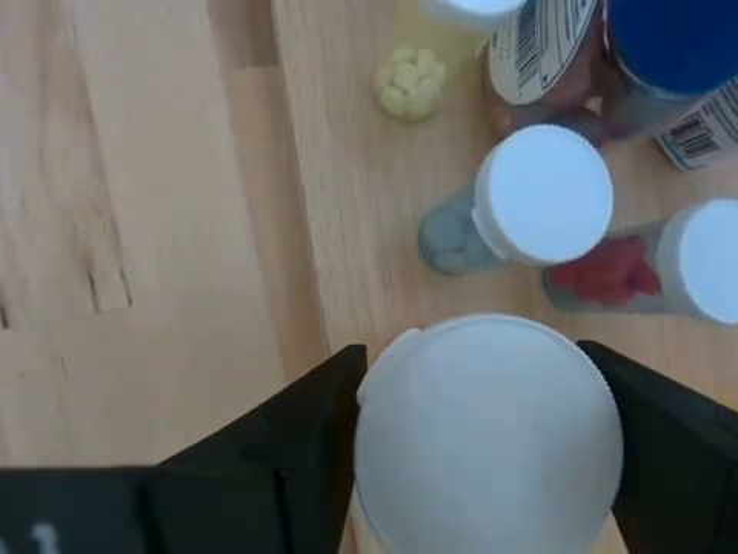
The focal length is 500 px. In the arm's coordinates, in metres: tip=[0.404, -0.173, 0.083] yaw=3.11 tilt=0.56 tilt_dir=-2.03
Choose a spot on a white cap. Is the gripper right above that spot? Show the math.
White cap: pixel (488, 456)
Where the gripper would land: (473, 363)
Gap right in the image ≈ -0.008 m, ignoring height (the point only appears right of the landing spot because of the viewpoint)
Gap up in the image ≈ -0.014 m
Image right, in the arm's axes = (cos(yaw), sin(yaw)) = (cos(3.11), sin(3.11)) = (-1.000, 0.032)
Image up, in the arm's axes = (-sin(yaw), cos(yaw)) = (-0.032, -1.000)
Move = gap right · image right + gap up · image up = -0.008 · (-1.000, 0.032) + (-0.014) · (-0.032, -1.000) = (0.008, 0.014) m
Goal = tip + move = (0.404, -0.173) + (0.008, 0.014) = (0.412, -0.159) m
Distance to move = √(0.008² + 0.014²) = 0.016 m
Lined up (within 0.02 m)? 0.016 < 0.02, so yes
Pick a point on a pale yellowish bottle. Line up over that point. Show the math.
Pale yellowish bottle: pixel (420, 71)
Where the gripper would land: (473, 363)
Gap right in the image ≈ -0.006 m
Gap up in the image ≈ 0.084 m
Image right, in the arm's axes = (cos(yaw), sin(yaw)) = (cos(3.11), sin(3.11)) = (-1.000, 0.032)
Image up, in the arm's axes = (-sin(yaw), cos(yaw)) = (-0.032, -1.000)
Move = gap right · image right + gap up · image up = -0.006 · (-1.000, 0.032) + 0.084 · (-0.032, -1.000) = (0.003, -0.084) m
Goal = tip + move = (0.404, -0.173) + (0.003, -0.084) = (0.407, -0.257) m
Distance to move = √(0.003² + (-0.084)²) = 0.084 m
Already lined up (within 0.02 m)? 0.084 ≥ 0.02, so no
